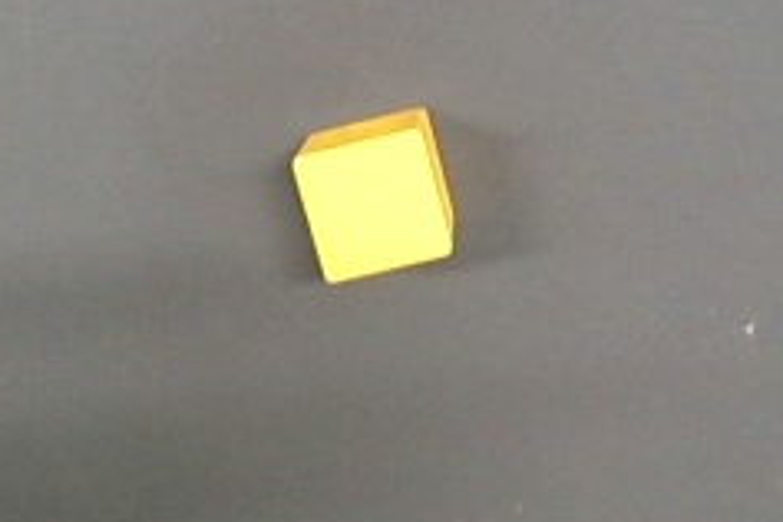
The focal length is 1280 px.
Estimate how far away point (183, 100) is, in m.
0.520
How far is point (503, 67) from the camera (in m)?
0.513
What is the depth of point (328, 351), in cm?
54.3
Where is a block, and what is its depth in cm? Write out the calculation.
Position in the image: (374, 199)
Edge pixels: (357, 125), (393, 269)
Span in the image = √((393 - 357)² + (269 - 125)²) = 148 px
Actual span ≈ 5.6 cm
Distance from the camera = focal length × actual span / span in the image = 1280 × 5.6 / 148 = 48.4 cm
